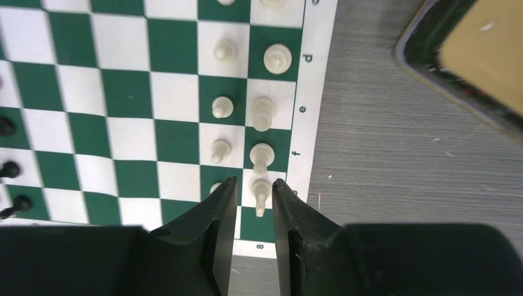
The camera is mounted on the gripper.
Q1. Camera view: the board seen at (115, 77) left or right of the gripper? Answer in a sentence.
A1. With the gripper as reference, the board seen at (115, 77) sits to the left.

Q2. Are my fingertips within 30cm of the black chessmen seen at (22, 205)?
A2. yes

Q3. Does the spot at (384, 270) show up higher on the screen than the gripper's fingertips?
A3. No.

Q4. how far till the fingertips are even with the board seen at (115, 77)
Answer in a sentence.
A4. Only counting the approach direction, the board seen at (115, 77) is forward of the fingertip plane by 9.2cm.

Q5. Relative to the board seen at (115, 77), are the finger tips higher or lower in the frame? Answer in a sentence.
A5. In the frame, the finger tips appear lower than the board seen at (115, 77).

